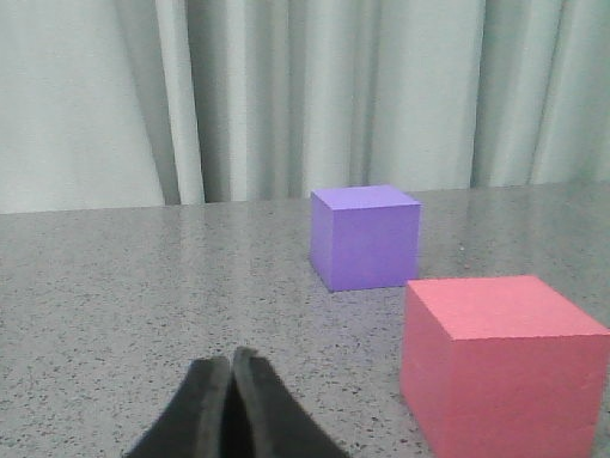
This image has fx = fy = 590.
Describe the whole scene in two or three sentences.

Two plain cubes, one purple and one pinkish-red, sit on a grey speckled surface. A pale curtain hangs in folds behind them. The dark tip of what looks like a gripper pokes up from the bottom edge of the photo.

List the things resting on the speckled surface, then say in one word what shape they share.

Cube

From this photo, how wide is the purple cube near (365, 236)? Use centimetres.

For the purple cube near (365, 236), the width is 8 centimetres.

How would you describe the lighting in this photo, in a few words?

Soft and fairly even

